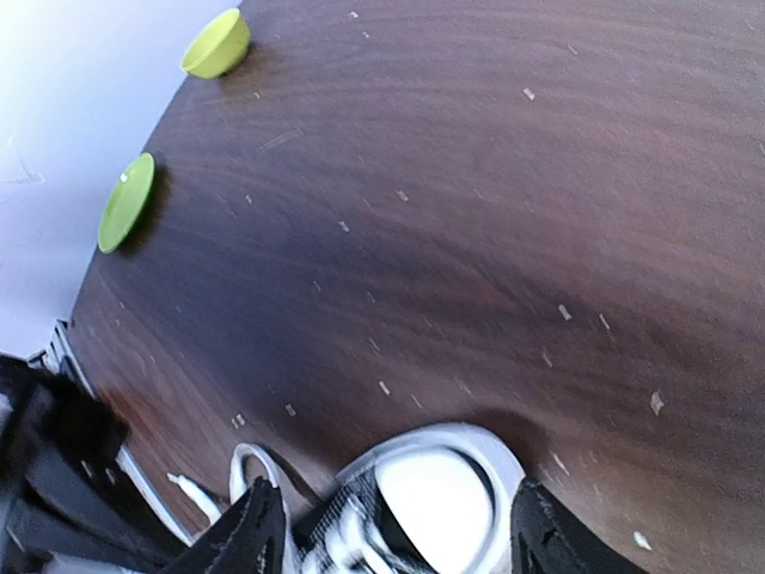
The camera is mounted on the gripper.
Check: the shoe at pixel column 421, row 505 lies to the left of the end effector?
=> No
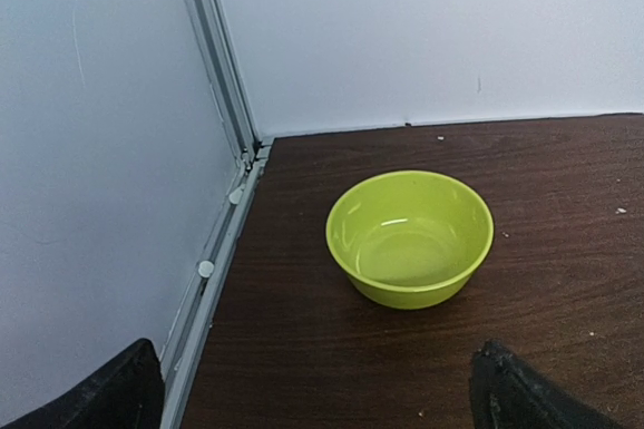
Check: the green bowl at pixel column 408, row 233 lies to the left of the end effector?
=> No
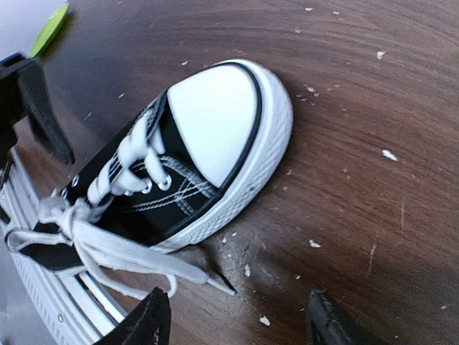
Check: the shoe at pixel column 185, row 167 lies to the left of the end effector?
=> Yes
